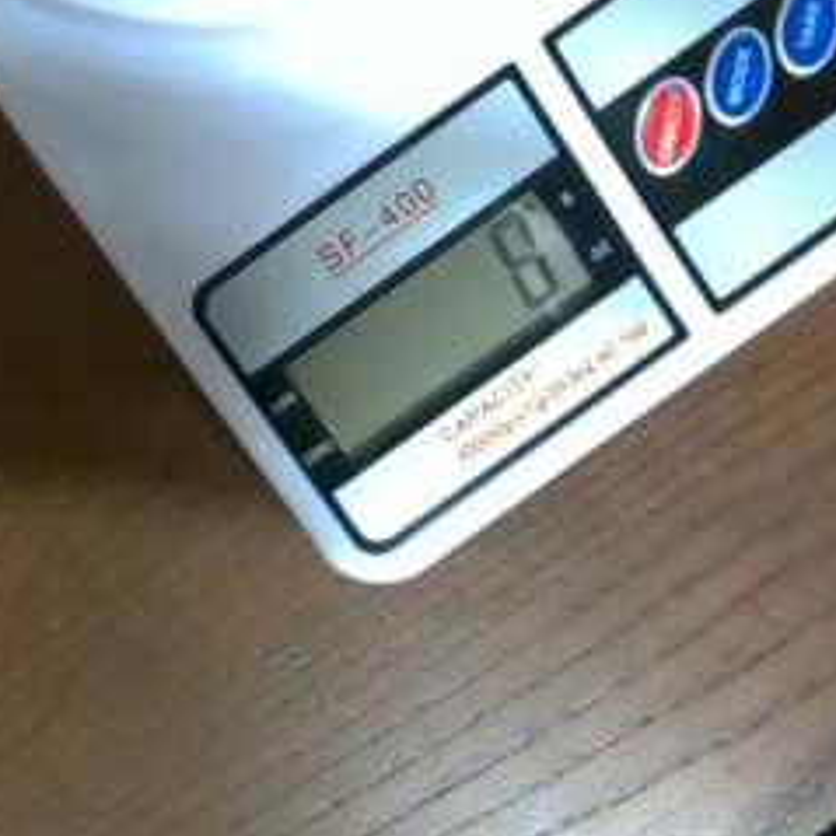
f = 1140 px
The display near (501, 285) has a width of 2 cm.
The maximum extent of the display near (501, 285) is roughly 5 cm.
